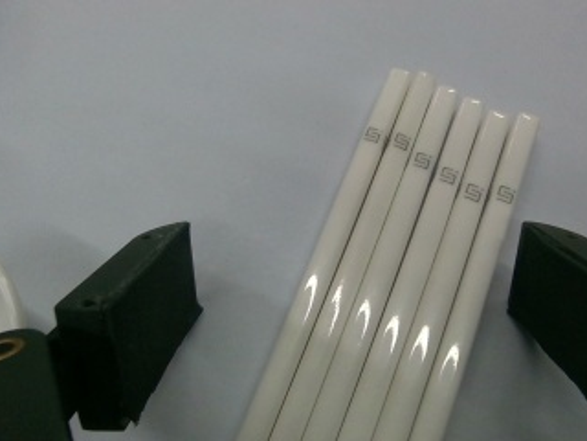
Input: How far off is the chopsticks at pixel 409,276 from whoever took this picture in inches? Reply in plain English.
Output: It's 3.8 in away.
Input: Which of these is closer to the viewer: the spot at 395,32 or the spot at 564,344? Reply in plain English.
Output: The spot at 564,344.
Input: Work out whether the spot at 553,70 or the spot at 243,250 is the more distant one. Reply in plain English.
Output: The spot at 553,70, it's more distant.
Input: What depth does the camera see the spot at 549,302 at in inches? Reply in plain English.
Output: 2.9 in.
Input: In this picture, how far from the camera is the spot at 158,305 in inches? Reply in plain English.
Output: Somewhere near 2.9 in.
Input: What distance separates the spot at 492,364 from the camera in inches? Reply in plain English.
Output: I'd estimate 3.6 in.
